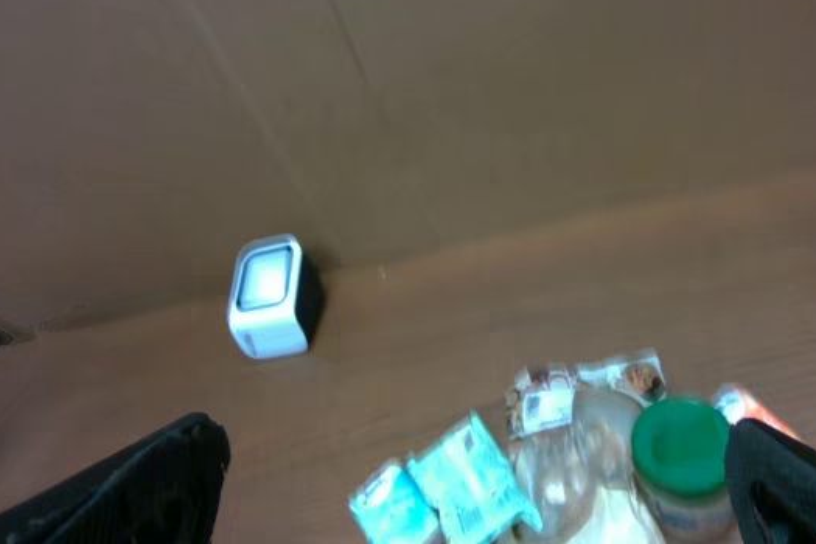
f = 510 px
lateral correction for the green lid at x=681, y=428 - Right
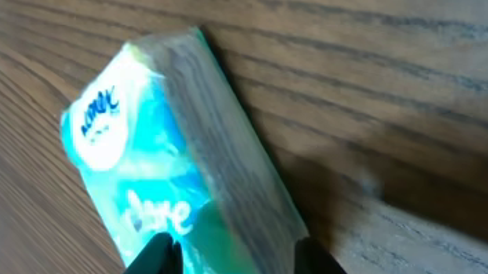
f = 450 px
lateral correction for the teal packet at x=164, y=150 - Left
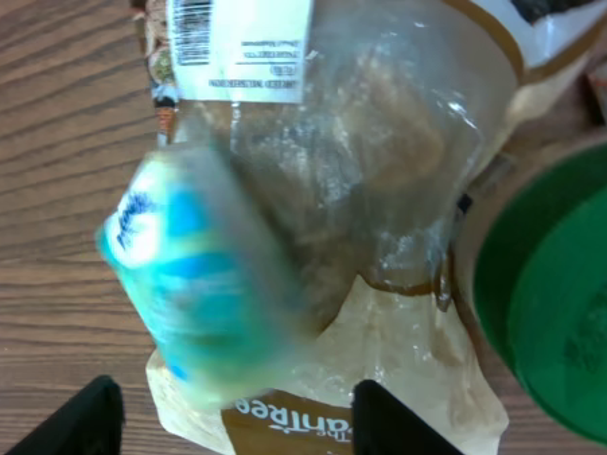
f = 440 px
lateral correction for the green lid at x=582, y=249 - Right
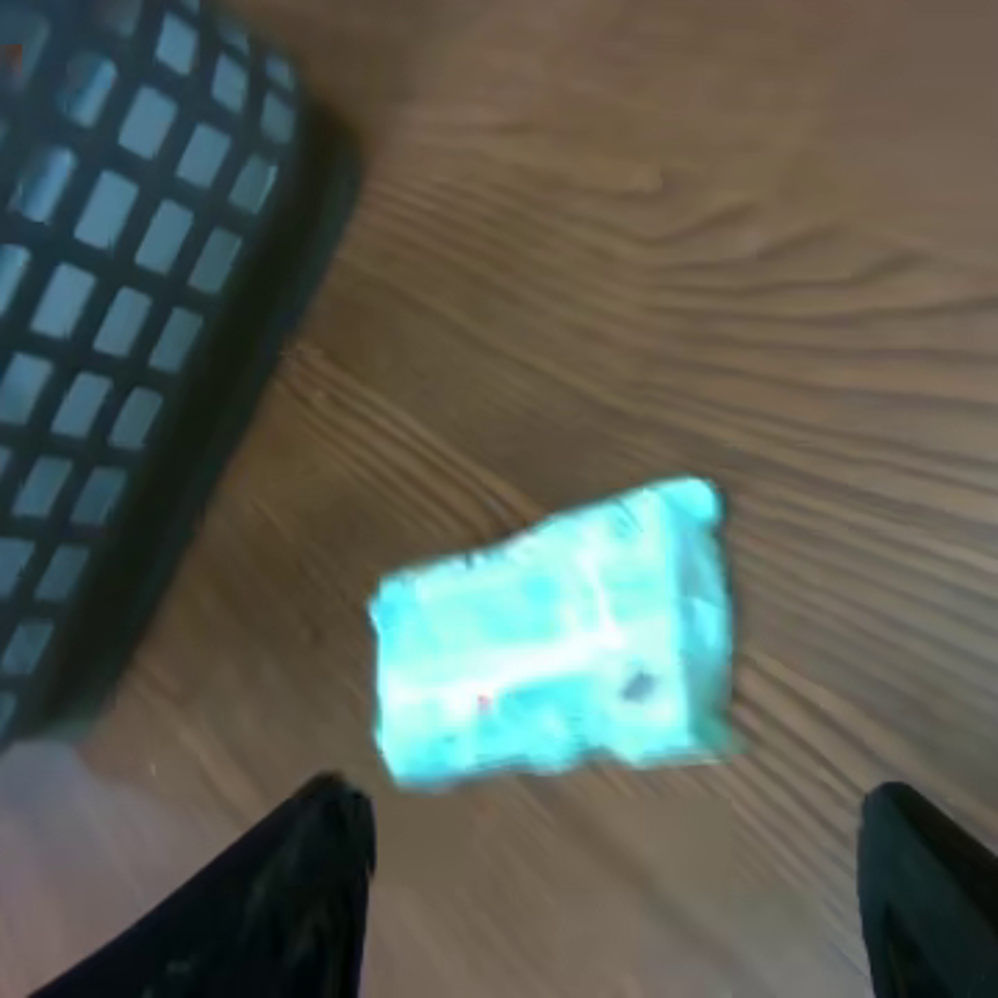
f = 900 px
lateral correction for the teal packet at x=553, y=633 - Left
